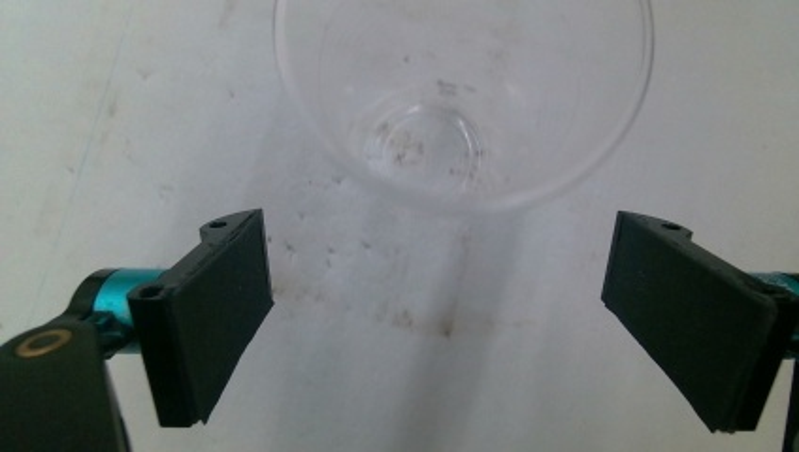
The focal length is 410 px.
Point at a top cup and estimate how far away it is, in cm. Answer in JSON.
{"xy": [470, 98], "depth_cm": 17.1}
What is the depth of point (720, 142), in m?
0.172
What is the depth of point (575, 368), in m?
0.161
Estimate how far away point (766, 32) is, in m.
0.178
